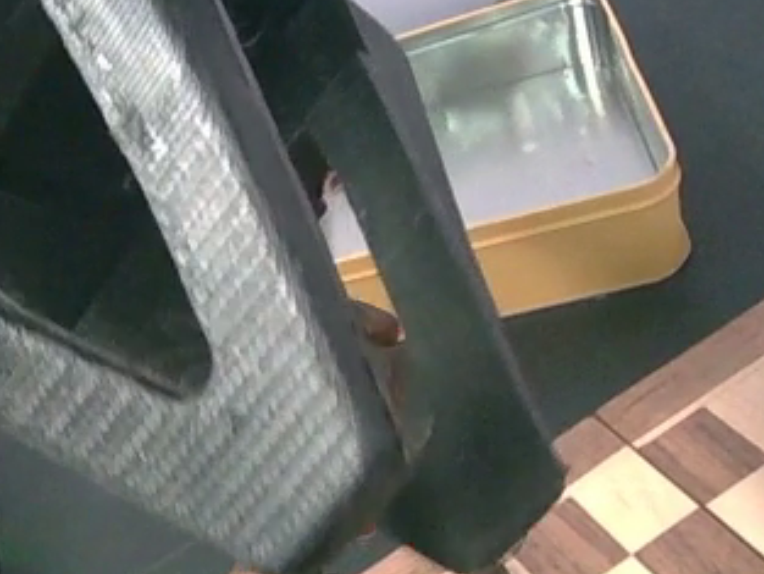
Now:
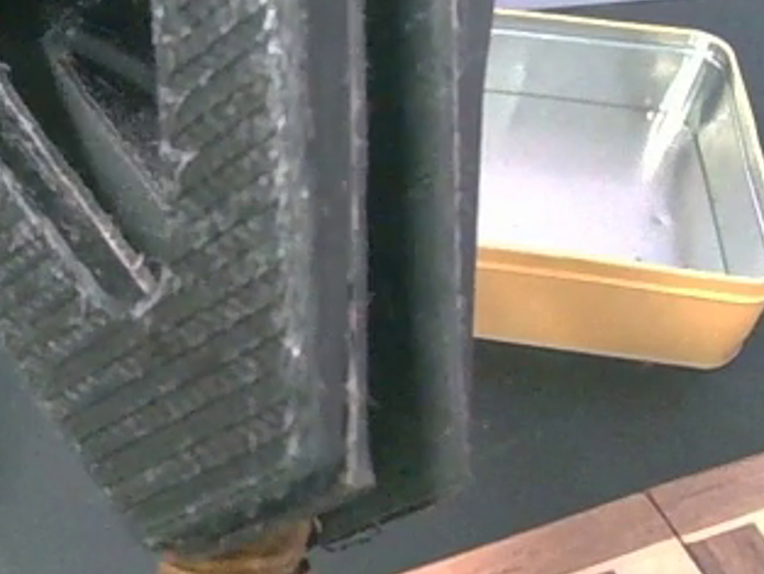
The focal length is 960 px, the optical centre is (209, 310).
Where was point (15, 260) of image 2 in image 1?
moved
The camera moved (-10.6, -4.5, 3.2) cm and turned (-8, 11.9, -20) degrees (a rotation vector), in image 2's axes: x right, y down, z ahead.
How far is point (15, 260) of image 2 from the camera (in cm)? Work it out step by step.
Same point in image 1: it moved, so can't triangulate
Depth ≈ 6.7 cm
